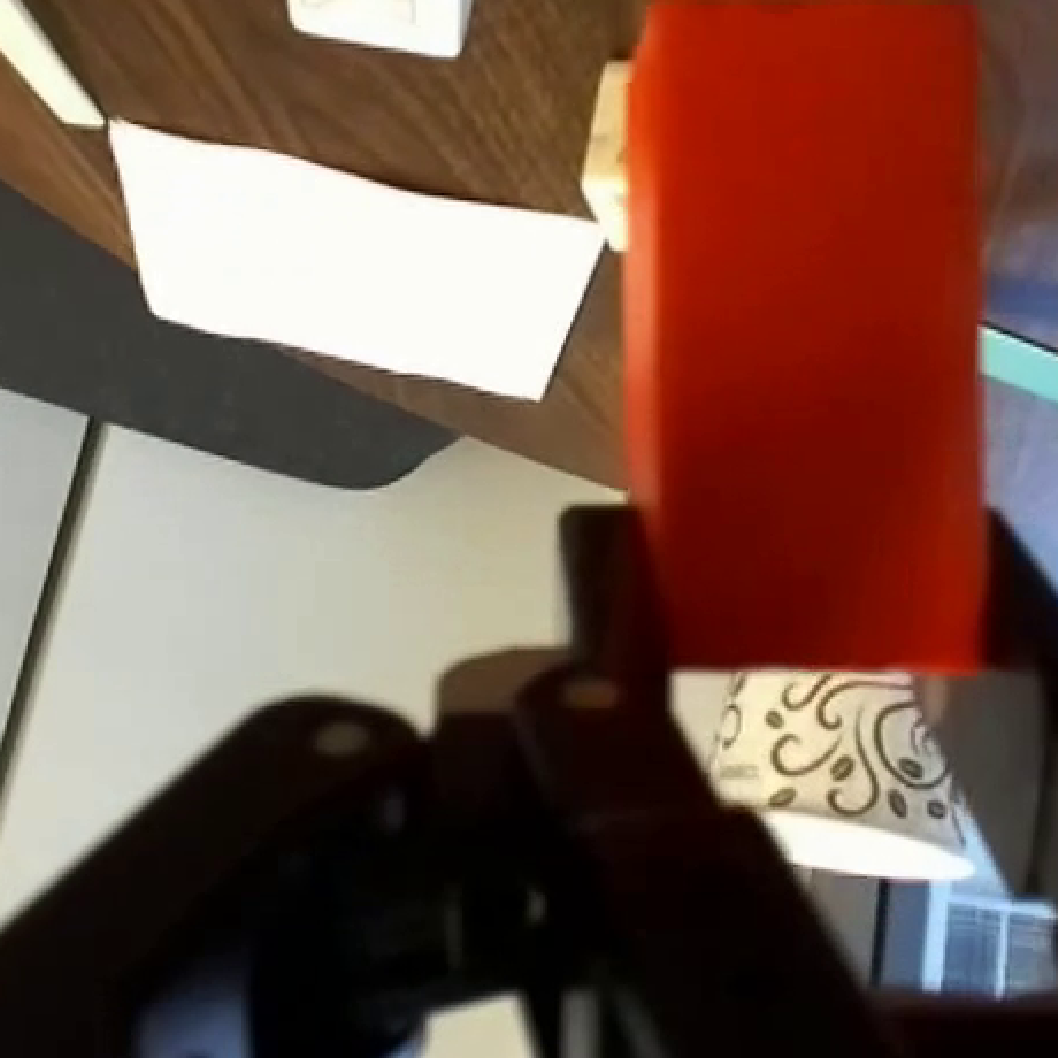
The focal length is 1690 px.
> real length of the orange block? [cm]
6.0 cm
> The orange block width? [cm]
3.1 cm
> What is the distance between the camera and the orange block? [cm]
15.3 cm
